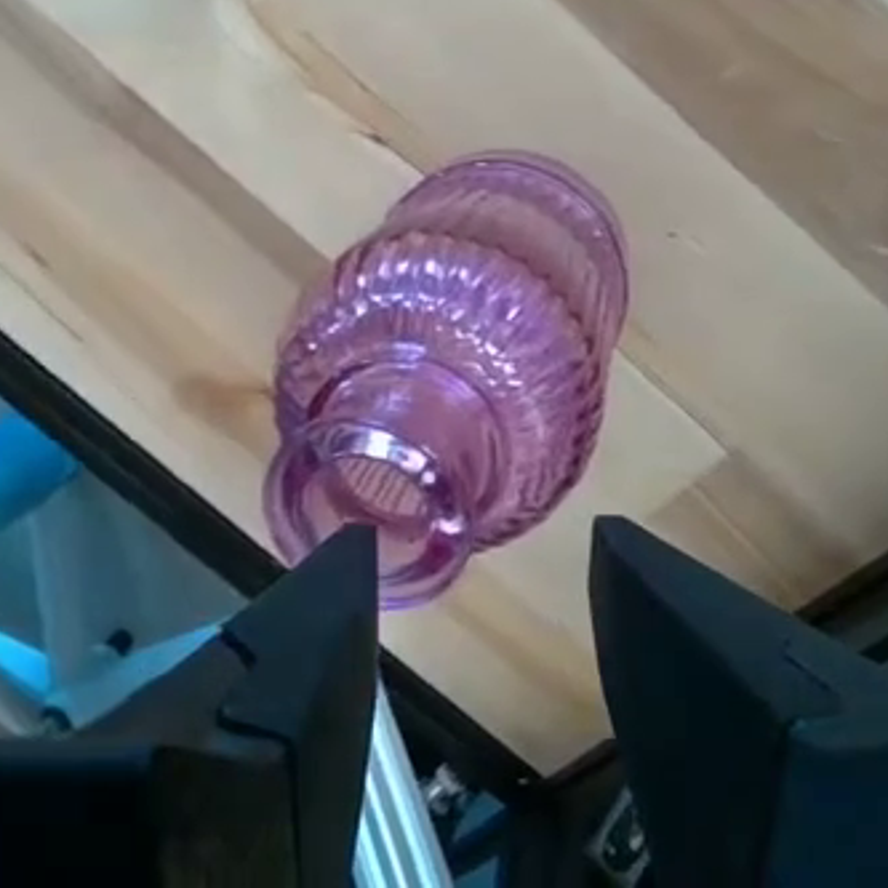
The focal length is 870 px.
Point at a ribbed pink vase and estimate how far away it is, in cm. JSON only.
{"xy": [449, 340], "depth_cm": 13.7}
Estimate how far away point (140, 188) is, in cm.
24.9
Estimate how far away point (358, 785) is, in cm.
8.6
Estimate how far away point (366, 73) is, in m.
0.22
